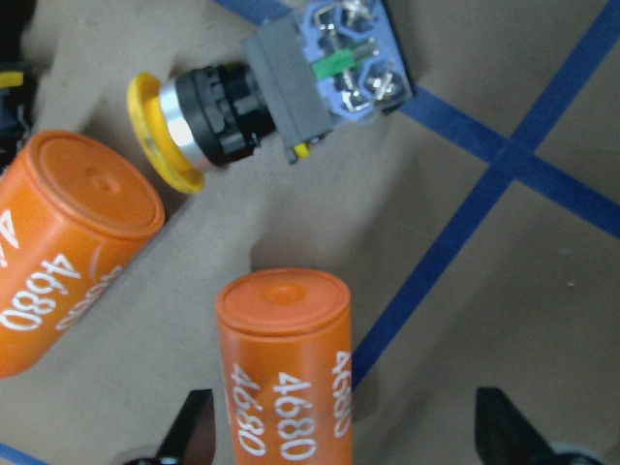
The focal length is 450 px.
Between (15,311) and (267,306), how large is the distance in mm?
73

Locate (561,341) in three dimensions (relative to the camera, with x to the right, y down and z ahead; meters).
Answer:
(0.091, 0.040, 0.165)

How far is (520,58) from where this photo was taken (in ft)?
0.436

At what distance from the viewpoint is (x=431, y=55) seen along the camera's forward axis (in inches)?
5.30

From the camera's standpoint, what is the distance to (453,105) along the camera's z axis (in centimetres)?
13.9

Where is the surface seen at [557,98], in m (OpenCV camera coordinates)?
(0.074, -0.041, 0.136)

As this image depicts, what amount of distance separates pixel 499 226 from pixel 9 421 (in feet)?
0.746

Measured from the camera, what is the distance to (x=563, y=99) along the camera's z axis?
0.445ft

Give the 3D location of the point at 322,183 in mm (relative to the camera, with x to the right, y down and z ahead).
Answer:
(3, -16, 151)

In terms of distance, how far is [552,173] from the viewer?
5.65 inches

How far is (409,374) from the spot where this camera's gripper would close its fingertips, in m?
0.030

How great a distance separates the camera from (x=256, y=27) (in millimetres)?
136

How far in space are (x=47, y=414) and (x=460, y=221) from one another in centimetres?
19.5

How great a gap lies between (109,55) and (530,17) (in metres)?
0.128

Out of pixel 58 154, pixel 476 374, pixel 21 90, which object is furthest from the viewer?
pixel 476 374

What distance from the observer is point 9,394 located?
0.198 meters

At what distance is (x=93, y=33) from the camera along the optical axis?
0.140 metres

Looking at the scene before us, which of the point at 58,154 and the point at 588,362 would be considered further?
the point at 588,362

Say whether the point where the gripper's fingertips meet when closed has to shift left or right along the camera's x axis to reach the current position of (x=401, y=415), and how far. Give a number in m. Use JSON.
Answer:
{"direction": "right", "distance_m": 0.024}

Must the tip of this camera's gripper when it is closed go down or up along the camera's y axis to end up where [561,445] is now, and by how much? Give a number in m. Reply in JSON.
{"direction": "down", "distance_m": 0.027}

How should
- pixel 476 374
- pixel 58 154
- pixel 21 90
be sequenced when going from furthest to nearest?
1. pixel 476 374
2. pixel 21 90
3. pixel 58 154

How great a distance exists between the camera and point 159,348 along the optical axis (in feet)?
0.595

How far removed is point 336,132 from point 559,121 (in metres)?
0.069

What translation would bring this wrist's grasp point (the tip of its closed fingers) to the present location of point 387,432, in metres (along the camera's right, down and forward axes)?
(0.019, 0.025, 0.026)

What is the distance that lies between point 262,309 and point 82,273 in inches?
2.07

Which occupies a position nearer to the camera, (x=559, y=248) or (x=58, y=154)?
(x=58, y=154)
